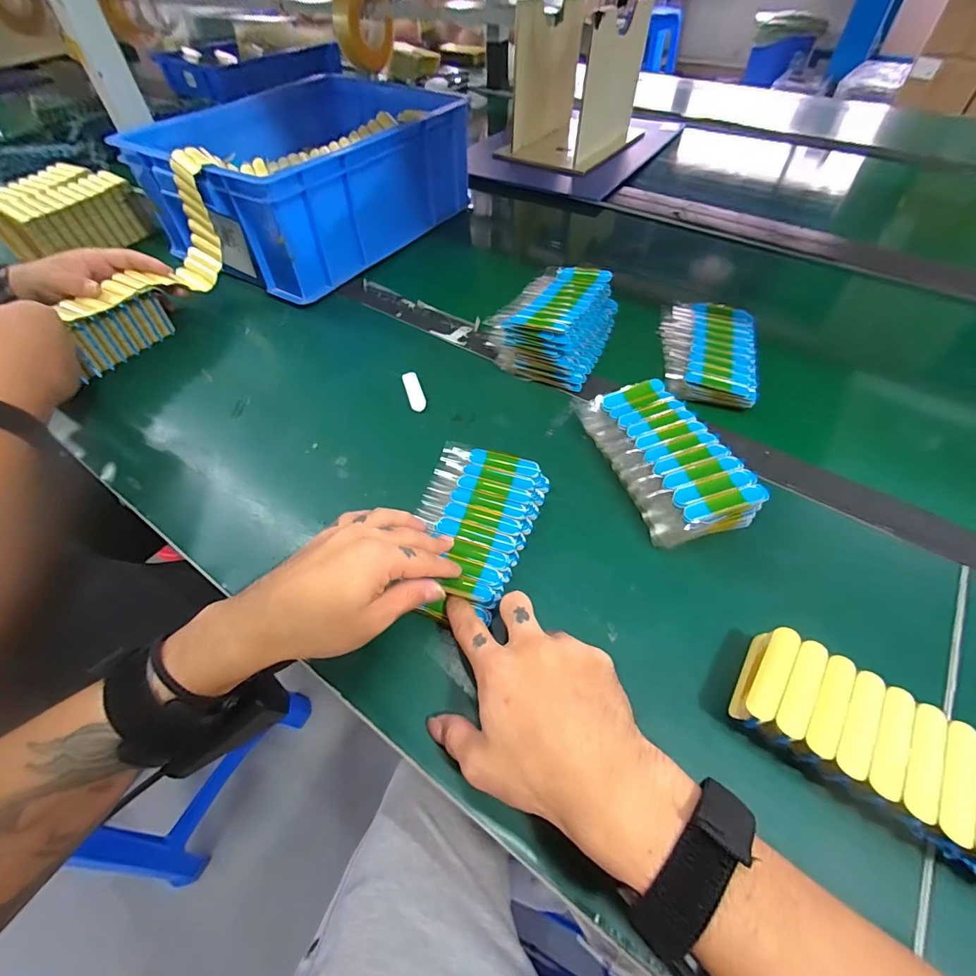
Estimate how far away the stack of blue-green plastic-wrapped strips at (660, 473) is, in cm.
39.6
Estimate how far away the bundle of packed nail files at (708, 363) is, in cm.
49.6
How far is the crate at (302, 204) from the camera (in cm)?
66.2
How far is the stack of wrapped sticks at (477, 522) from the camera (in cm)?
36.9
